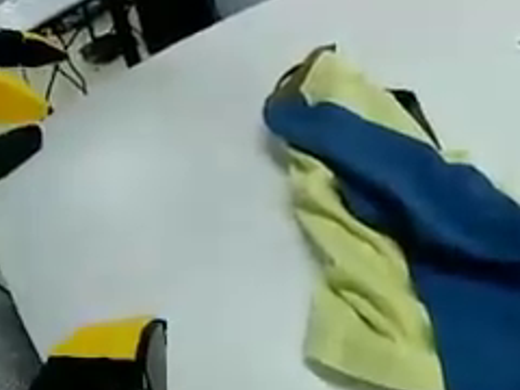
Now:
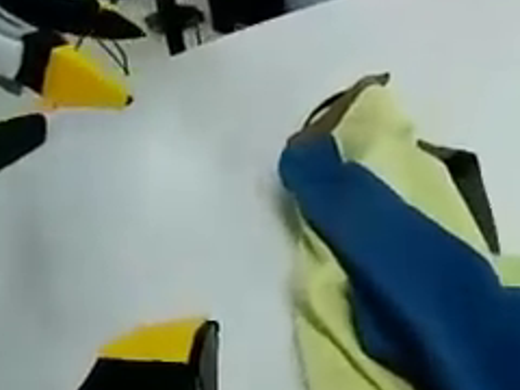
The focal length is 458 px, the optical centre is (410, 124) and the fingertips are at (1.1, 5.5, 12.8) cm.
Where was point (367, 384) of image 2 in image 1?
[362, 242]
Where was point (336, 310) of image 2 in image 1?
[330, 197]
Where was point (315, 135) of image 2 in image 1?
[286, 93]
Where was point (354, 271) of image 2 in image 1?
[338, 168]
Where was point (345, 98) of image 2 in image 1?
[304, 66]
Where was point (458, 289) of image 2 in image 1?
[416, 168]
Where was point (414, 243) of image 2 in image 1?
[379, 144]
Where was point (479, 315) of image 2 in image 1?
[435, 180]
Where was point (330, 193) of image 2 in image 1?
[309, 125]
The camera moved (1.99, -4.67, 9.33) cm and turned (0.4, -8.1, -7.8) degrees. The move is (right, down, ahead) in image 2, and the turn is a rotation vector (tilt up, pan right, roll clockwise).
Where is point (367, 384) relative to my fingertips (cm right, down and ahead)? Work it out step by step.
Same point in image 1: (362, 242)
Lens distortion: too large to triangulate
Estimated depth ≈ 18.6 cm
Right of the camera ≈ -2.0 cm
Down from the camera ≈ 12.0 cm
From the fingertips = (right, down, depth) - fingertips = (-2.0, 12.0, 18.6) - (1.1, 5.5, 12.8) = (-3.1, 6.5, 5.8) cm
If I closed now, would that point be between the fingertips? no
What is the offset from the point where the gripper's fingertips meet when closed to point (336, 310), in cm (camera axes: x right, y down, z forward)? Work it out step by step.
Same point in image 1: (330, 197)
Lens distortion: too large to triangulate
Estimated depth ≈ 21.3 cm
Right of the camera ≈ -3.6 cm
Down from the camera ≈ 9.3 cm
From the fingertips = (right, down, depth) - fingertips = (-3.6, 9.3, 21.3) - (1.1, 5.5, 12.8) = (-4.7, 3.8, 8.5) cm
If I closed now, would that point be between the fingertips? no
